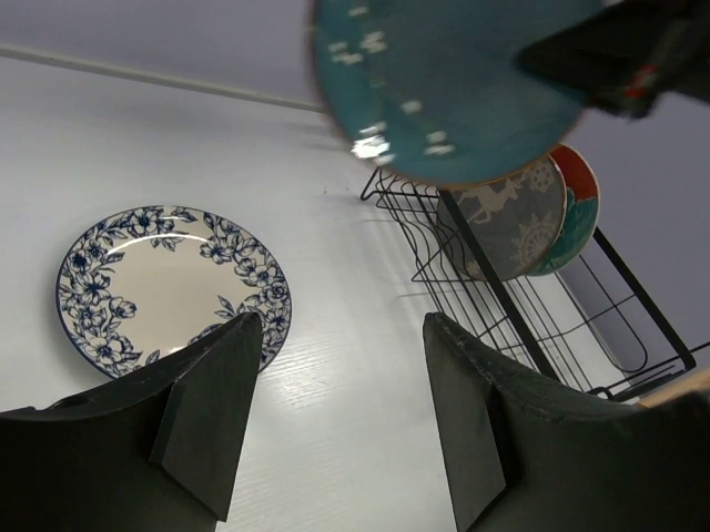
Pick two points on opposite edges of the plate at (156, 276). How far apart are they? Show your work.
Actual size ≈ 21.3 cm
Opposite edges: (56, 295), (287, 283)
Apparent size = sqrt((287 - 56)^2 + (295 - 283)^2) = 231 px
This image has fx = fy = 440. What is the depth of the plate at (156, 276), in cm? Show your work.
Depth = focal length * actual size / apparent size = 440 * 21.3 / 231 = 40.6 cm
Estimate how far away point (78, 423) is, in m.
0.053
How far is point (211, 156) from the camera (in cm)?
56.7
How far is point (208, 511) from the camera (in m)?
0.097
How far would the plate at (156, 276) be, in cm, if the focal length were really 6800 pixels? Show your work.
Depth = focal length * actual size / apparent size = 6800 * 21.3 / 231 = 627.0 cm
